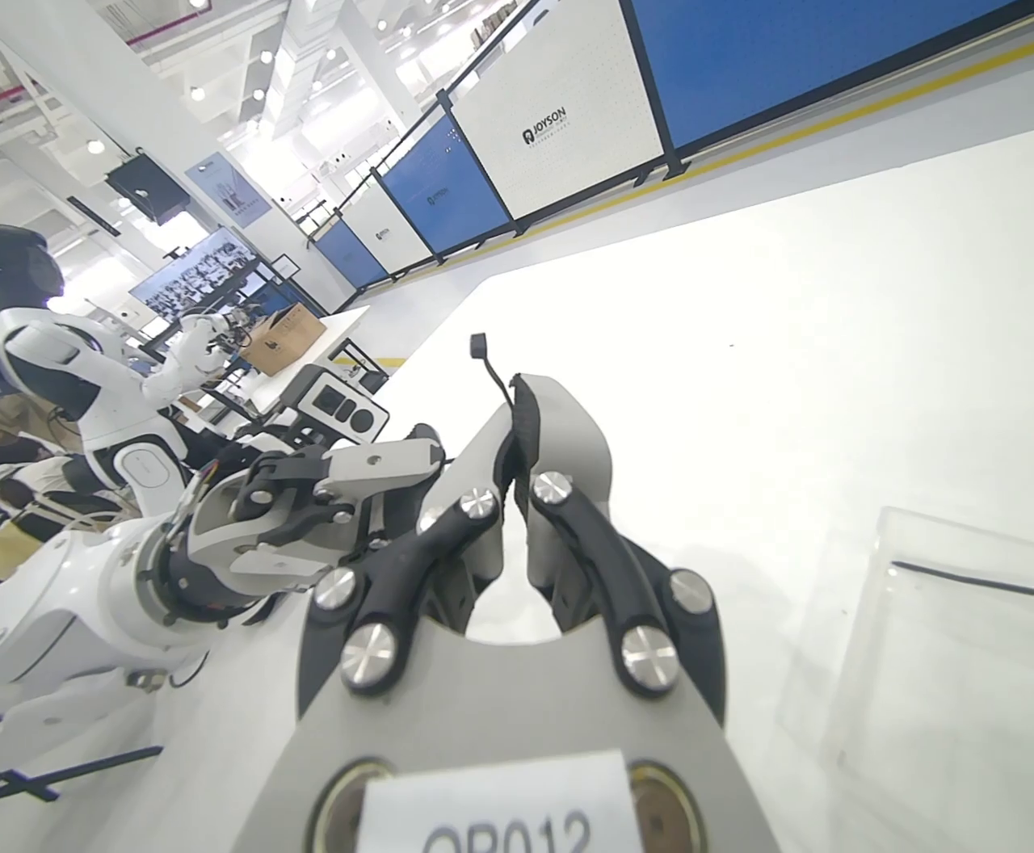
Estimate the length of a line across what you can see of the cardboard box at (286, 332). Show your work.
Actual size ≈ 35.0 cm
Edge pixels: (253, 366), (308, 311)
Size in the image = √((308 - 253)² + (366 - 311)²) = 78 px
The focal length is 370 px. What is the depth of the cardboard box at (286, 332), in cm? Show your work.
Depth = focal length · actual size / size in the image = 370 · 35.0 / 78 = 166.0 cm
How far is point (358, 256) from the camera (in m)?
4.149
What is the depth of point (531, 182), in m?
2.530
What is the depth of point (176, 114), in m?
3.574
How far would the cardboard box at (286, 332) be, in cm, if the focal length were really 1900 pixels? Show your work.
Depth = focal length · actual size / size in the image = 1900 · 35.0 / 78 = 852.6 cm
